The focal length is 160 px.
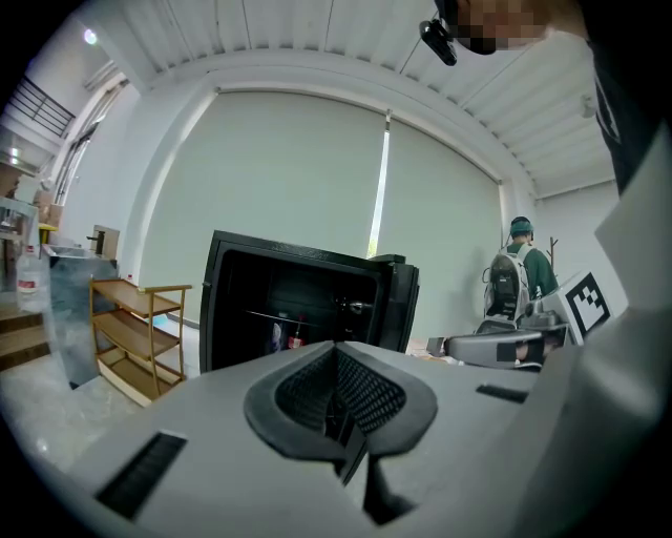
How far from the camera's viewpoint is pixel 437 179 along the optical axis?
1.27 m

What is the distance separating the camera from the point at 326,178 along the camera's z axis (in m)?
1.08

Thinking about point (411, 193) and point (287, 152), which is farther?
point (411, 193)

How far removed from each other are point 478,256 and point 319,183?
171.0 cm

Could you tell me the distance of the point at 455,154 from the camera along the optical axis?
133.7cm

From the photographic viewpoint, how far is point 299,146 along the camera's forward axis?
1.05 m

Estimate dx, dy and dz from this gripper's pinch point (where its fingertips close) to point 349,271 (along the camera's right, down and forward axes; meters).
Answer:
(0.017, -0.044, 0.197)

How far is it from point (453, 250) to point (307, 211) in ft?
4.32

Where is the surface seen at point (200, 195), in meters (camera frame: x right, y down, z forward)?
(-1.009, -0.525, 0.907)

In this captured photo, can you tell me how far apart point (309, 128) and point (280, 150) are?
331mm

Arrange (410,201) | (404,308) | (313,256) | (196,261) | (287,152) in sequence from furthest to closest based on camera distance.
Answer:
(410,201) → (287,152) → (196,261) → (313,256) → (404,308)

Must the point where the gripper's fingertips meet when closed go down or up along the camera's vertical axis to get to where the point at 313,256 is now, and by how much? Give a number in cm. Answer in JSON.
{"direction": "up", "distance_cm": 7.2}

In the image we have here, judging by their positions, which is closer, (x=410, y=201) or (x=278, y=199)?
(x=278, y=199)

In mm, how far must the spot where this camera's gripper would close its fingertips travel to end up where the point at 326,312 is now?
532

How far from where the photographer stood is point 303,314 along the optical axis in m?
0.61

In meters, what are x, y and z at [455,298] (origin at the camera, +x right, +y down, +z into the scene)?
(1.110, 0.302, 1.264)

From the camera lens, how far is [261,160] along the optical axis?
99.9 cm

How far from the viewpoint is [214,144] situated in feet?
3.03

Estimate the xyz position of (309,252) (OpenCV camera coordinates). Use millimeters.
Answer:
(-51, -27, 299)

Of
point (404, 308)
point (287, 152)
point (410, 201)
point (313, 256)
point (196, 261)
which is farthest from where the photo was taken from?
point (410, 201)

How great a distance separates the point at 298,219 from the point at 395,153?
1.05m

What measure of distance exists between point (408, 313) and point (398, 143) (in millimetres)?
1622

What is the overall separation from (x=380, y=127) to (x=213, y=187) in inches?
60.21

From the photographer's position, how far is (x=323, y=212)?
1.07 m

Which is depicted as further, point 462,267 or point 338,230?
point 462,267

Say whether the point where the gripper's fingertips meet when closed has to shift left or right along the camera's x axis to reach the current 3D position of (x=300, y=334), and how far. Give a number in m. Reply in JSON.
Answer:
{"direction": "left", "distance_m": 0.138}

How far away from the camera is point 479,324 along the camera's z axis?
4.378ft
